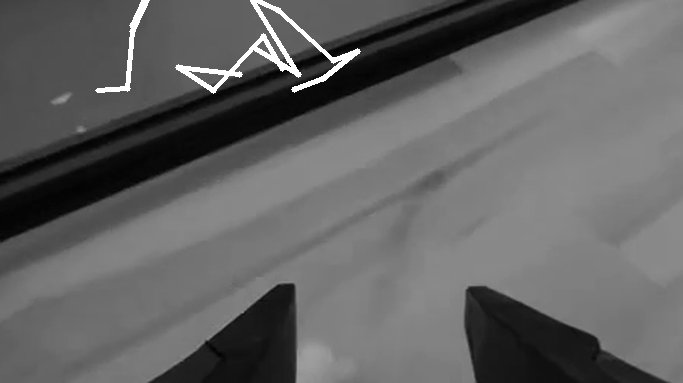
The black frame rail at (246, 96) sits 228 millimeters from the camera.
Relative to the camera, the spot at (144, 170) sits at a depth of 213 millimeters.
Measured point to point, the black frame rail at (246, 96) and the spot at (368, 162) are 64 millimeters apart.
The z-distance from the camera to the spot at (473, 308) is 100 millimeters.
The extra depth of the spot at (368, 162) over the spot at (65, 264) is 39 millimeters.
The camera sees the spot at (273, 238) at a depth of 195 millimeters.
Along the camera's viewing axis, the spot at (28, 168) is 196 millimeters out.
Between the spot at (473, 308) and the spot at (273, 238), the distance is 109 millimeters.
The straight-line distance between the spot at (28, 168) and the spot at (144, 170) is 42 millimeters.
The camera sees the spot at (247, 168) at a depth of 220 millimeters.
